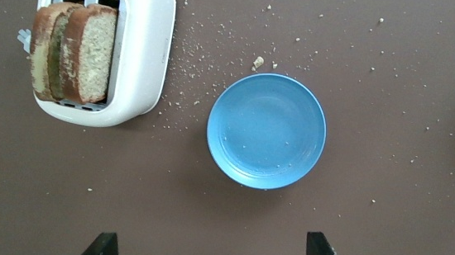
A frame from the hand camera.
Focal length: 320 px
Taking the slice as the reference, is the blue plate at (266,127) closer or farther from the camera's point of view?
farther
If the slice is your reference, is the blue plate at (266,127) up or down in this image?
down
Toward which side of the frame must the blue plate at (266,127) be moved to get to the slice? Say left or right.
left
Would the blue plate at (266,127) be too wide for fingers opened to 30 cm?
no
